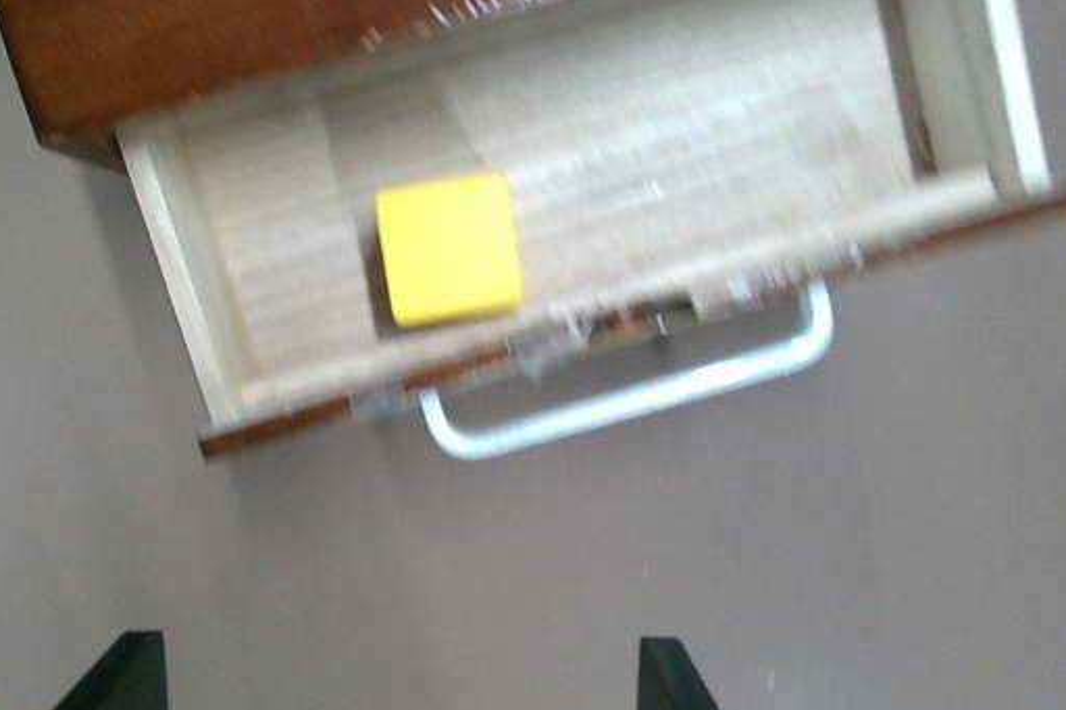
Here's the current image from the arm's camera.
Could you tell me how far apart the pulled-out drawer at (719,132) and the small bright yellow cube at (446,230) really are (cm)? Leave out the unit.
13.0
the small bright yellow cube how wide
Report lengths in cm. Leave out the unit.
4.9
